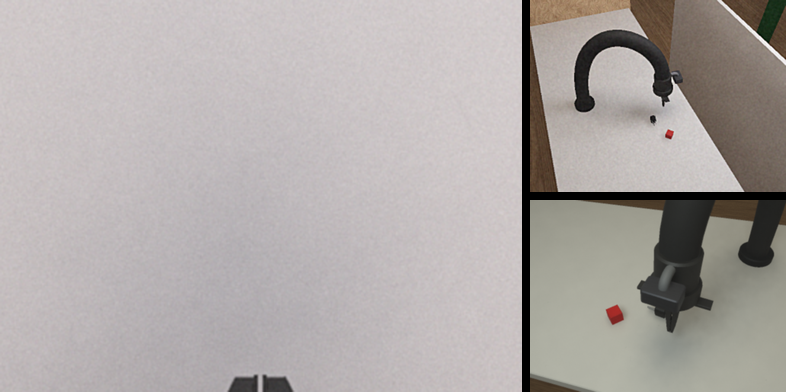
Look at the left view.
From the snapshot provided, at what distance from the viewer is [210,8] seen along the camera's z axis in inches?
7.29

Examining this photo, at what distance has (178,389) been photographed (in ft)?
0.626

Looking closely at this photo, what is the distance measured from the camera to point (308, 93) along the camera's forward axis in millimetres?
187

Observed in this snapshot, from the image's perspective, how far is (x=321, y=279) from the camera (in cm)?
19.0

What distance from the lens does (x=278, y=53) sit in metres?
0.187

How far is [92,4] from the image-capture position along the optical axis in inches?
7.24
